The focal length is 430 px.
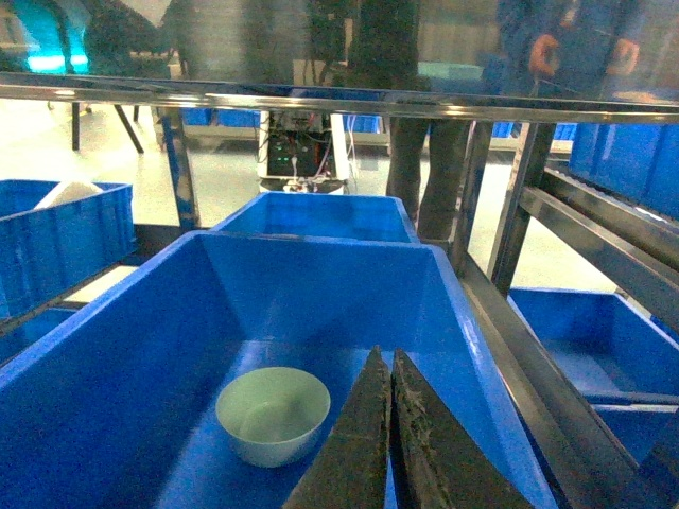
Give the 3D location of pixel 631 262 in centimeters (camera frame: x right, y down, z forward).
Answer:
(34.9, 0.0, 52.3)

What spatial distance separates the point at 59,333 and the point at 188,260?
22.5 cm

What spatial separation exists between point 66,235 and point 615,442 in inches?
36.00

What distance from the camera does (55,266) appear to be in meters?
0.77

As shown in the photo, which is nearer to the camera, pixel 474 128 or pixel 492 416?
pixel 492 416

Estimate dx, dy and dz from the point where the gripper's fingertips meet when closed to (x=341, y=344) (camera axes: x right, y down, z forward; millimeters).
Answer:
(-20, 100, 534)

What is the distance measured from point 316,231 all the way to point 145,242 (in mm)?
426

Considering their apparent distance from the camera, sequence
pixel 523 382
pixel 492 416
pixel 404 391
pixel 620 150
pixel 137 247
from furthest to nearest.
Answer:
pixel 137 247, pixel 620 150, pixel 523 382, pixel 492 416, pixel 404 391

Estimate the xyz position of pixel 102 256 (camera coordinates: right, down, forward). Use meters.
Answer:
(-0.529, -0.013, 0.908)

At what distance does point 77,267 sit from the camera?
32.71 inches

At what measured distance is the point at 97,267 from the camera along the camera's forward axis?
0.89m

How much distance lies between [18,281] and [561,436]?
2.717 ft

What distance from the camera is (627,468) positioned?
1.336 feet

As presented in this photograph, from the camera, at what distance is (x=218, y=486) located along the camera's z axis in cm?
40.3

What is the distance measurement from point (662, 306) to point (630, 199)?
393mm

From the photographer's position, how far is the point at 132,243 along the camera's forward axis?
1018 mm

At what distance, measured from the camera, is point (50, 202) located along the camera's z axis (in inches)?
34.61

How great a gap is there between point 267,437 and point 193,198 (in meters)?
0.67

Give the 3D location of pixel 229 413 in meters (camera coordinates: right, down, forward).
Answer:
(-0.128, 0.162, 0.455)

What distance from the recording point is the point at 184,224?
1000mm

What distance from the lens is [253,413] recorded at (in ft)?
1.61

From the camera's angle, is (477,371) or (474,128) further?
(474,128)

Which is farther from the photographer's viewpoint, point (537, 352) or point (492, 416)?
point (537, 352)

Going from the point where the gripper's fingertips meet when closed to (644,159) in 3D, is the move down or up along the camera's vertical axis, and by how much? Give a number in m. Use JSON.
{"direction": "up", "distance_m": 0.205}

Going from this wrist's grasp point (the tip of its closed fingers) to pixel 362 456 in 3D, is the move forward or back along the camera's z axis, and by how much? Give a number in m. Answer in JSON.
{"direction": "back", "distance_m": 0.034}

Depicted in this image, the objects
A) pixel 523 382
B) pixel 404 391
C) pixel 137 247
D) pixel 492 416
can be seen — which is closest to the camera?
pixel 404 391

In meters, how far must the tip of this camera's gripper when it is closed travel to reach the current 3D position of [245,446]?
0.35
